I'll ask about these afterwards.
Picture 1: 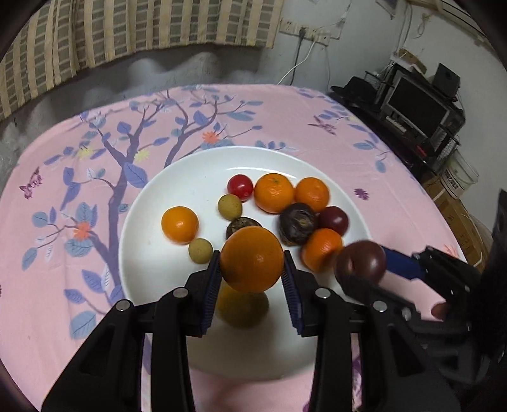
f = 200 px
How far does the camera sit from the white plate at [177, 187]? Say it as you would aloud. Twenty-one centimetres
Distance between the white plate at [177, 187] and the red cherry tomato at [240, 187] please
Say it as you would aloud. Seven centimetres
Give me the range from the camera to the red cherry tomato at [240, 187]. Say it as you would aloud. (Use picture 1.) Twenty-one centimetres
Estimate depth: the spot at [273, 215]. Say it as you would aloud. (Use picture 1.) Twenty-two centimetres
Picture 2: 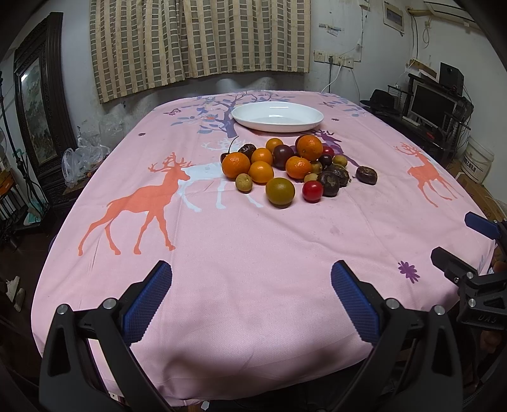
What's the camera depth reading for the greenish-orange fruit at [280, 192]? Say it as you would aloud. Twenty-five centimetres
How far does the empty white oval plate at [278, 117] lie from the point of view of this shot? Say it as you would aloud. Fifty-four centimetres
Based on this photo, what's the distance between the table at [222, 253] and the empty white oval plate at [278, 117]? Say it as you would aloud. Forty-eight centimetres
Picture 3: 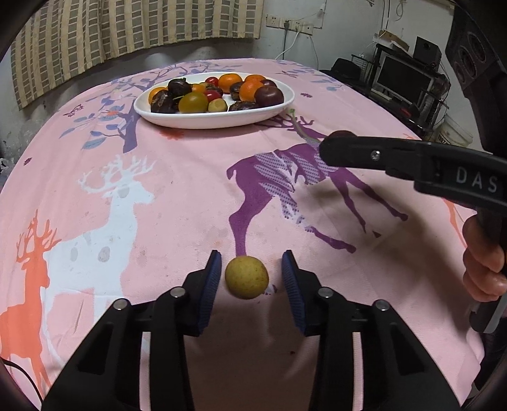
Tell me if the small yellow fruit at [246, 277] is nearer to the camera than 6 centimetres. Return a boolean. False
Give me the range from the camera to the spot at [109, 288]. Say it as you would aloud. Ten centimetres
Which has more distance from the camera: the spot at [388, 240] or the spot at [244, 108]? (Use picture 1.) The spot at [244, 108]
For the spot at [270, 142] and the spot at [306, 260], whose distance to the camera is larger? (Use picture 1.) The spot at [270, 142]
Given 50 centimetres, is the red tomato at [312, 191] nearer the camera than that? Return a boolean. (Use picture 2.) True
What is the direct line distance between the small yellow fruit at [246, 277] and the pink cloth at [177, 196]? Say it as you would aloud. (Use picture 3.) Nine centimetres
